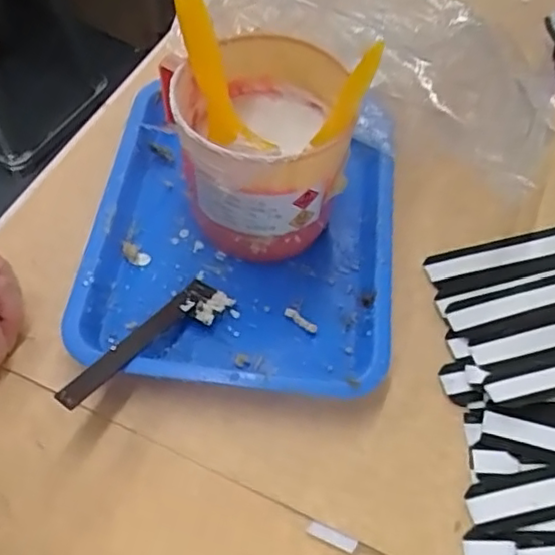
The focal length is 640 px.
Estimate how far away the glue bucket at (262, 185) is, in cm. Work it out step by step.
Edge pixels: (259, 35), (259, 262)
Real span across the view: about 16.9 cm
Span in pixels = 262 - 35 = 227 px
Depth = focal length * real span / span in pixels = 640 * 16.9 / 227 = 47.6 cm
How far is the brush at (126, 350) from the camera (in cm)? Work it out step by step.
Edge pixels: (71, 409), (218, 289)
Real span across the view: about 12.9 cm
Span in pixels = sqrt((218 - 71)^2 + (409 - 289)^2) = 190 px
Depth = focal length * real span / span in pixels = 640 * 12.9 / 190 = 43.5 cm
